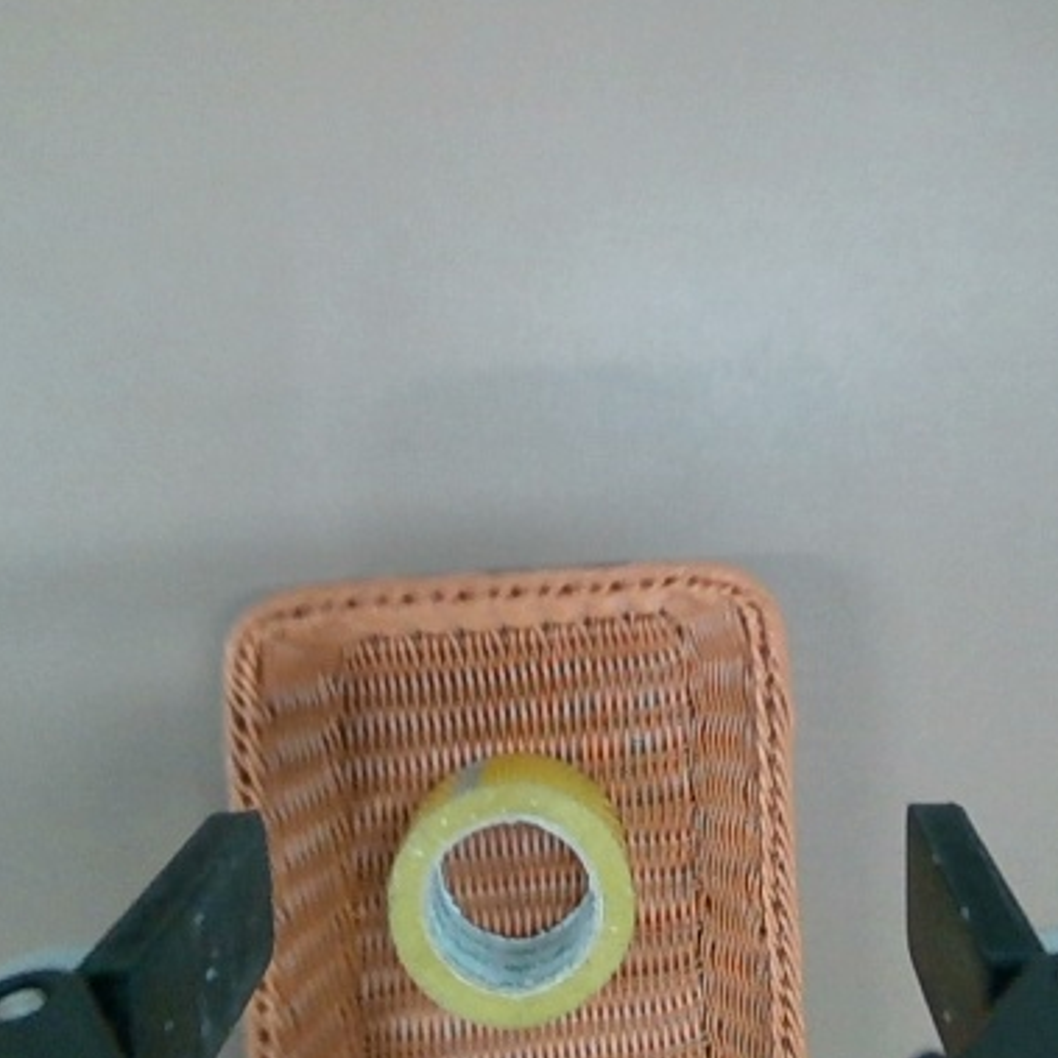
- Width across the tape, please. [inches] A rough figure will do. Write numbers in words.
- four inches
- what's the real distance the tape at 489,978 to the basket at 643,676
[inches] A rough figure will do. Write numbers in words.
- six inches
